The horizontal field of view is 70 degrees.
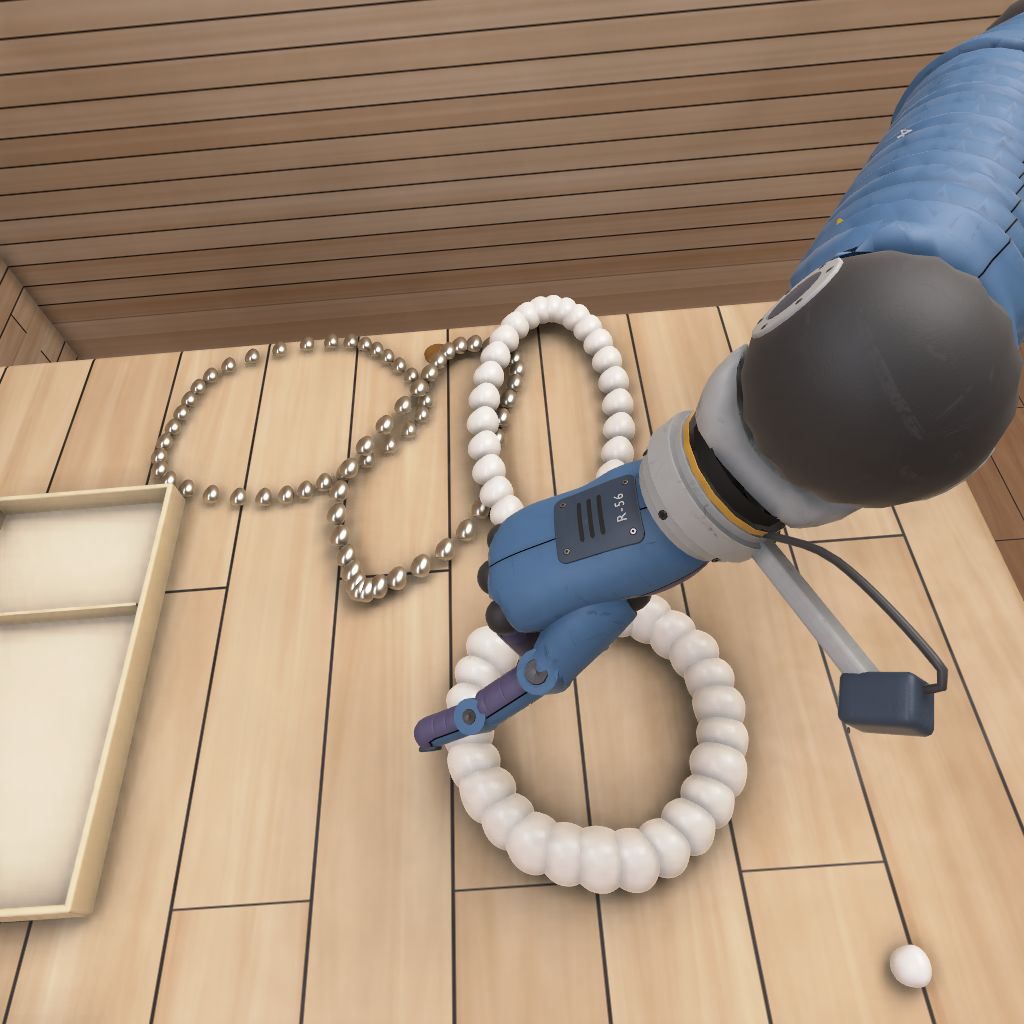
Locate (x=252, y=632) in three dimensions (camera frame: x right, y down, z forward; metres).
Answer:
(-0.201, 0.093, 0.569)

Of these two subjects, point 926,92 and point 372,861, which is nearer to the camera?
point 926,92

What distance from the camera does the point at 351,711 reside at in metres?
0.530

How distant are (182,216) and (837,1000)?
152.2 centimetres

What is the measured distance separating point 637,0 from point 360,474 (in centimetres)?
95.4

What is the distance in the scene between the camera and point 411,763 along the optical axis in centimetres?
50.8

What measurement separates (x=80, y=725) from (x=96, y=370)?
1.231 ft

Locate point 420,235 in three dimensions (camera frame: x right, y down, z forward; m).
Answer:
(-0.181, -0.548, 1.460)

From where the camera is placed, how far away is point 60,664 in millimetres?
558

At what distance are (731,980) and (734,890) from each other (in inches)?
1.88

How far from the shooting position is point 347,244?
4.817 feet

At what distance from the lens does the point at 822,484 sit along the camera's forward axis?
0.246m

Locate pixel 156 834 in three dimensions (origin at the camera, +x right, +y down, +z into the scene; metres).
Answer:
(-0.238, 0.216, 0.493)

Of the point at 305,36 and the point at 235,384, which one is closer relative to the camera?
the point at 235,384

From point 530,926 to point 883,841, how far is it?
228 mm

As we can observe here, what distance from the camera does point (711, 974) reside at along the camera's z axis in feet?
1.415

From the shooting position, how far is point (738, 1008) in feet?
1.383

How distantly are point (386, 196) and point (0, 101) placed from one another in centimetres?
63.2

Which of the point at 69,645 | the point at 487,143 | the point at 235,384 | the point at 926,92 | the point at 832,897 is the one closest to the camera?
the point at 926,92

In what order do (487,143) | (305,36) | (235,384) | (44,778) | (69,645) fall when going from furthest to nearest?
(487,143), (305,36), (235,384), (69,645), (44,778)

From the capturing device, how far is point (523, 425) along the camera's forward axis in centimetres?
66.5

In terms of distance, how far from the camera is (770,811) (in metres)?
0.477

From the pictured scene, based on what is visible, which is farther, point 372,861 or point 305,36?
point 305,36
